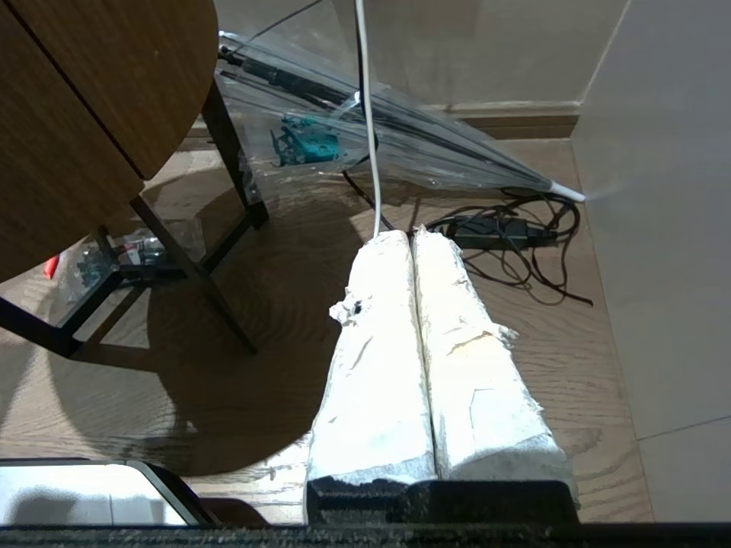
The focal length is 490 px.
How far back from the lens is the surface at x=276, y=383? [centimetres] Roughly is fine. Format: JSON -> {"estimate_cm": 71}
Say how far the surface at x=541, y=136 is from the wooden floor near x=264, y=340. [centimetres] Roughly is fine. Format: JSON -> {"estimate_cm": 59}
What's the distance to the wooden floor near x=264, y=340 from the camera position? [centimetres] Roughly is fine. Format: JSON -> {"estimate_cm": 74}
